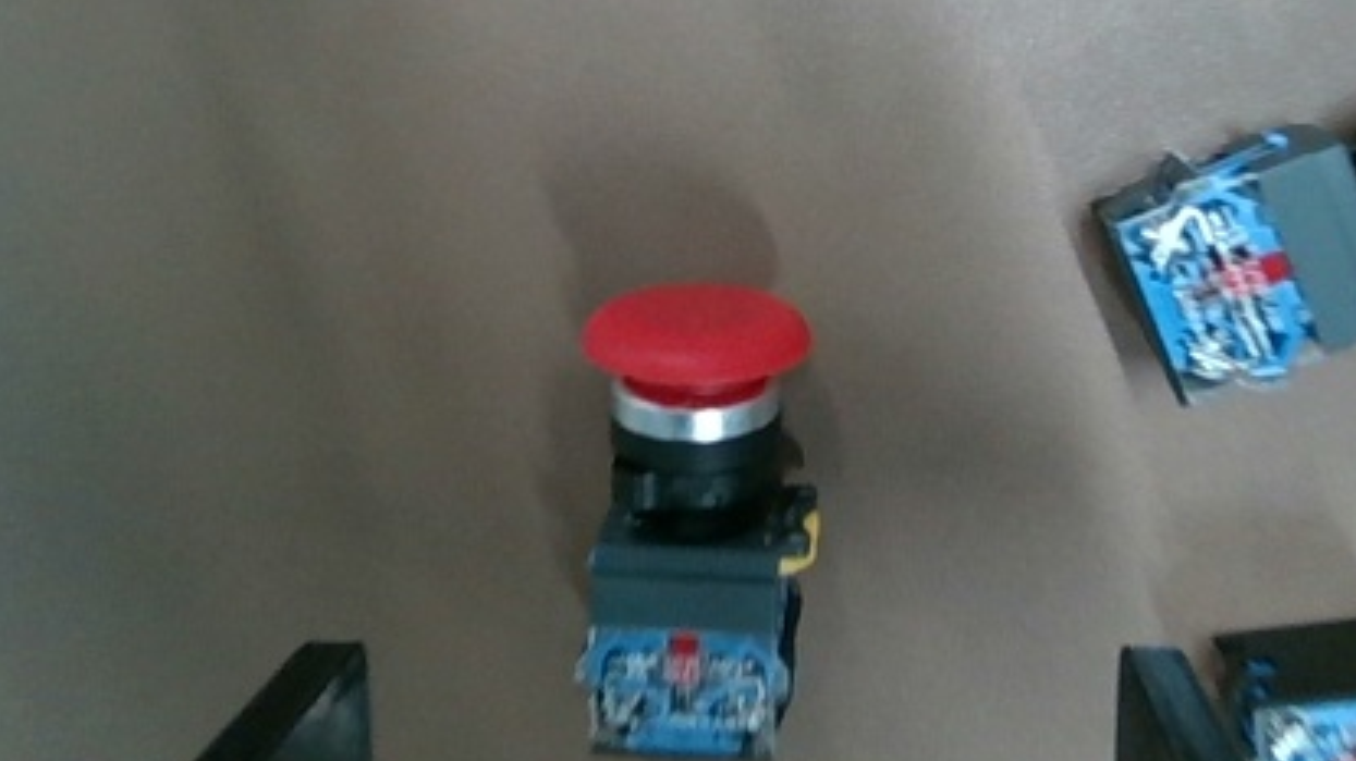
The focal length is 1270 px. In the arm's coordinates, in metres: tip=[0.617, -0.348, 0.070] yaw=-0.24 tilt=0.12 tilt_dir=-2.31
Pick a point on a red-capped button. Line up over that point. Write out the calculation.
Red-capped button: pixel (694, 524)
Where the gripper would land: (787, 480)
Gap right in the image: about -0.016 m
Gap up in the image: about -0.003 m
Image right, in the arm's axes = (cos(yaw), sin(yaw)) = (cos(-0.24), sin(-0.24)) = (0.971, -0.238)
Image up, in the arm's axes = (-sin(yaw), cos(yaw)) = (0.238, 0.971)
Move = gap right * image right + gap up * image up = -0.016 * (0.971, -0.238) + (-0.003) * (0.238, 0.971) = (-0.016, 0.001) m
New position = tip + move = (0.617, -0.348) + (-0.016, 0.001) = (0.601, -0.347) m
Distance to move = sqrt((-0.016)^2 + 0.001^2) = 0.016 m
Lined up before the move (within 0.02 m)? 0.016 < 0.02, so yes
